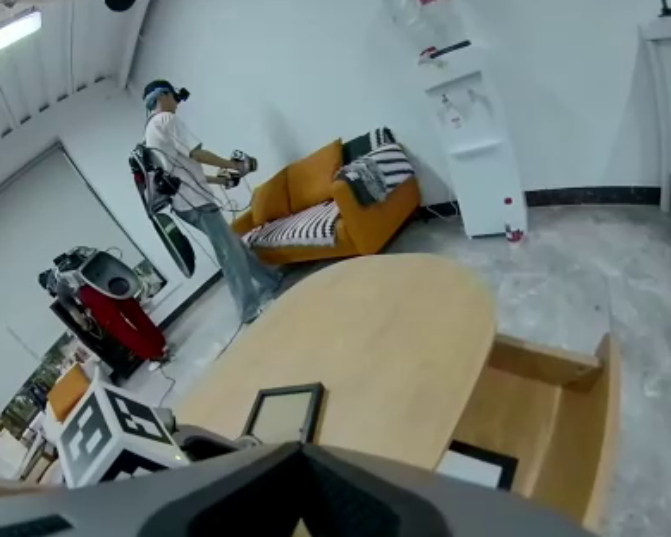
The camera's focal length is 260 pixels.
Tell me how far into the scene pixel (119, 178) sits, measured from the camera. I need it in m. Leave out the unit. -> 2.34
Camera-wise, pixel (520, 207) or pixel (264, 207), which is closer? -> pixel (520, 207)
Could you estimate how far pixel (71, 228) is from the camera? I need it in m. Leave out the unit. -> 2.05
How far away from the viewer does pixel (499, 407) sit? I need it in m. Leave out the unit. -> 0.29
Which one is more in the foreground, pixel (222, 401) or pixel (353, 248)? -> pixel (222, 401)
